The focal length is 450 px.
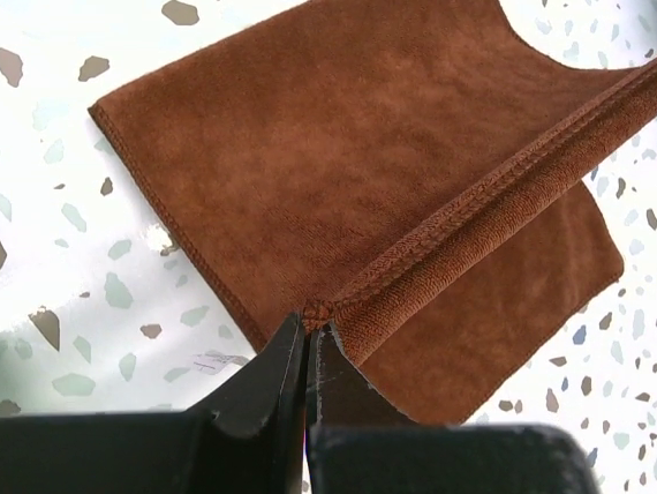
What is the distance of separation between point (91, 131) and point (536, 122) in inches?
11.34

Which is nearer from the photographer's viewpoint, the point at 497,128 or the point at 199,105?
the point at 199,105

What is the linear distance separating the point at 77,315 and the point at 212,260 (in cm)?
7.8

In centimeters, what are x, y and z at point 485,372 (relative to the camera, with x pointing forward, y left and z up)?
(33.0, -11.7, -9.3)

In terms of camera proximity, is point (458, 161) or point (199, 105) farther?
point (458, 161)

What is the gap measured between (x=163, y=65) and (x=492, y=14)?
0.253 metres

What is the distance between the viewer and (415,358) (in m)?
0.310

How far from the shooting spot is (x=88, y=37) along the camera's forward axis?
253mm

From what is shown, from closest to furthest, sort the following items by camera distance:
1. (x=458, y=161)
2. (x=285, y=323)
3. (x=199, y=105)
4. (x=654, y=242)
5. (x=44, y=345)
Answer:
(x=285, y=323)
(x=44, y=345)
(x=199, y=105)
(x=458, y=161)
(x=654, y=242)

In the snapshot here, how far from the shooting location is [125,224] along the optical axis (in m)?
0.255

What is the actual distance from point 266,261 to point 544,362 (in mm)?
241

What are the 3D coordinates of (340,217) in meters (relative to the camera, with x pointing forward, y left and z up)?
(0.287, -0.008, 0.019)

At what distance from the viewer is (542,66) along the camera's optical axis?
1.138 feet

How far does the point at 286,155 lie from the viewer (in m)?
0.286

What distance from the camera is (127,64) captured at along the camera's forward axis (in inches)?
10.20

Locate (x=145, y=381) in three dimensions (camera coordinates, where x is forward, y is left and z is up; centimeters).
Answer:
(25.5, 10.4, -7.6)

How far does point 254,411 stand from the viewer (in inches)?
2.88

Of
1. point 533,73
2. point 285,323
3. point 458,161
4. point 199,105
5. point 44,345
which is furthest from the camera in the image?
point 533,73

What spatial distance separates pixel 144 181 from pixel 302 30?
0.464 feet

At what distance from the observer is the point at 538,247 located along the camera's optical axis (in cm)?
35.1

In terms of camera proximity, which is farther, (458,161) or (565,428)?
(565,428)

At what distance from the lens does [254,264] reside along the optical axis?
269mm

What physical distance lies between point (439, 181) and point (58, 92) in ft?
0.766
